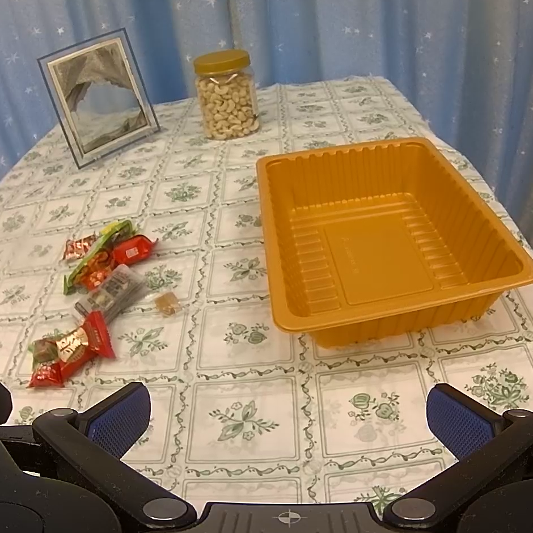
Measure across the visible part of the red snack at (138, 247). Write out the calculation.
Real size ≈ 5.2 cm
Edge pixels: (112, 258), (156, 241)
Apparent size = √((156 - 112)² + (258 - 241)²) = 47 px
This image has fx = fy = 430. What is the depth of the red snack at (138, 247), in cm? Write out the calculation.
Distance from the camera = focal length × real size / apparent size = 430 × 5.2 / 47 = 47.6 cm
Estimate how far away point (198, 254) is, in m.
0.462
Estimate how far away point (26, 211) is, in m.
0.592
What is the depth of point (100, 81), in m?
0.626
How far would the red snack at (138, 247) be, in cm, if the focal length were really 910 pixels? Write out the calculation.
Distance from the camera = focal length × real size / apparent size = 910 × 5.2 / 47 = 100.7 cm
